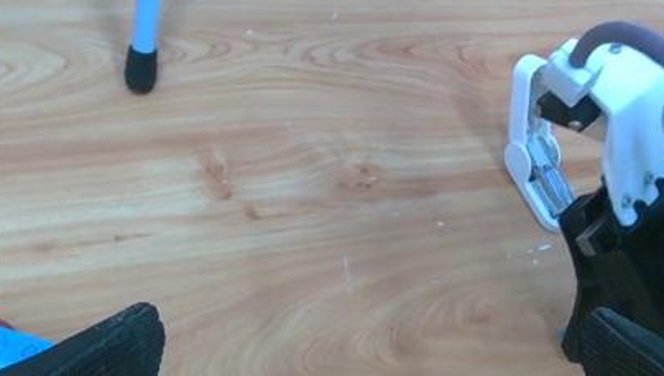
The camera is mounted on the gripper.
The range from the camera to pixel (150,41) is 43.1 cm.
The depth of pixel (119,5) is 48.2 cm.
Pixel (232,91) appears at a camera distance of 46.5 cm.
